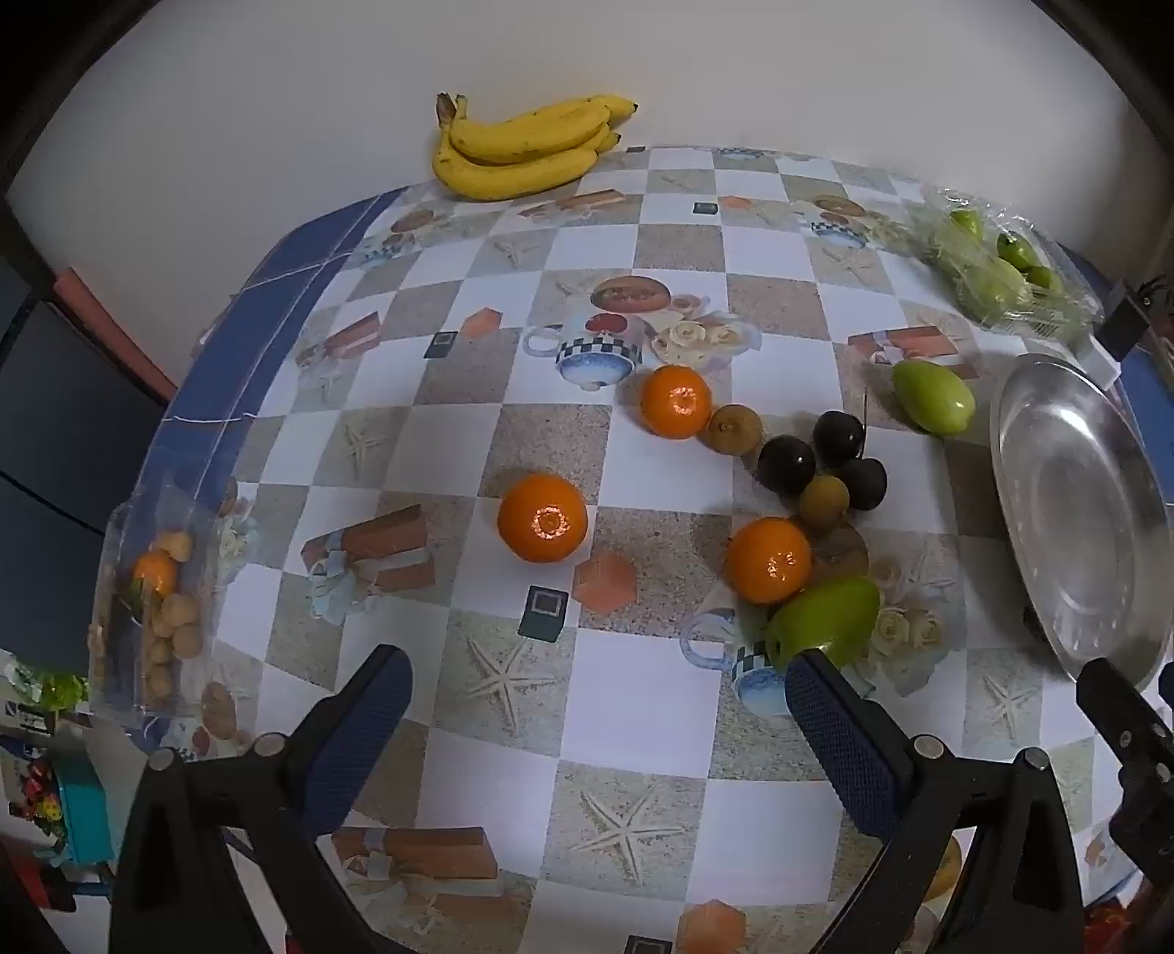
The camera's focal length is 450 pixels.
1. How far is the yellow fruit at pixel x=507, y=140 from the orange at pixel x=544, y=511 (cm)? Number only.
38.8
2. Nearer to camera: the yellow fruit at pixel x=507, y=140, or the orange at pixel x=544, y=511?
orange
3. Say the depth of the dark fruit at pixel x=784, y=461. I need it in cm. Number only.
19.8
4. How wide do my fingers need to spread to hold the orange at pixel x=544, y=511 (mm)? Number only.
39
